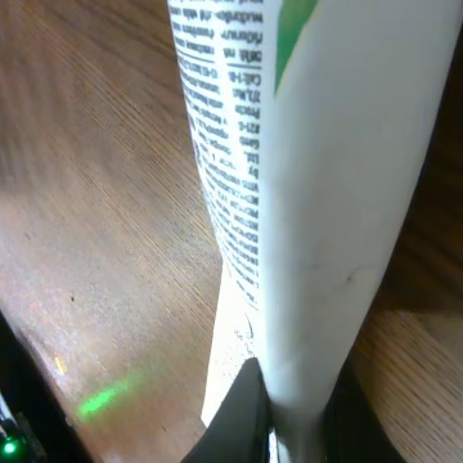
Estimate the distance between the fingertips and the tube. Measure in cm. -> roughly 6.7 cm
